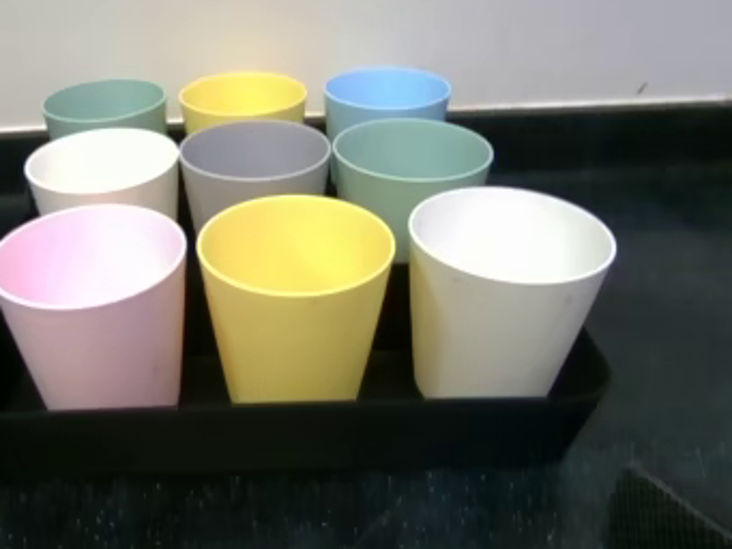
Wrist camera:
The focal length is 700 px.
Give me the direct distance from the surface at (112,404) to the surface at (730,421). A rough figure will do.
Looks like 26 cm.

Of the surface at (138,414) and the surface at (730,421), which sits deeper in the scene?
I'd go with the surface at (730,421).

Could you check which is nearer to the camera, the surface at (574,54) or the surface at (275,228)?
That would be the surface at (275,228).

In this picture, how far from the camera is the surface at (503,541)? A rough figure will do.
That's 27 cm.

If I'm looking through this camera, how far away is the surface at (112,404)? A rough figure will do.
26 cm, roughly.

